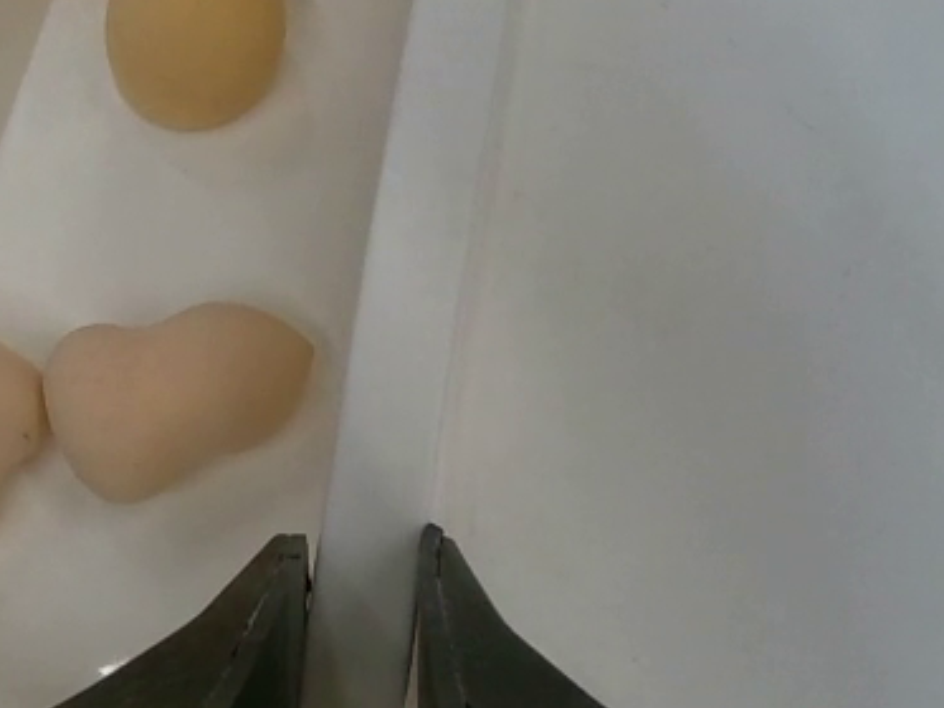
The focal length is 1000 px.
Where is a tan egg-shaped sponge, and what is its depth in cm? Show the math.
Location: (196, 1)
Endpoints: (107, 25), (284, 25)
Size in the image = 284 - 107 = 177 px
Physical size ≈ 4.0 cm
Depth = focal length × physical size / size in the image = 1000 × 4.0 / 177 = 22.6 cm
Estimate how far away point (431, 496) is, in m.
0.150
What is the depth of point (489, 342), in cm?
22.3
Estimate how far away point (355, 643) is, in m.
0.143
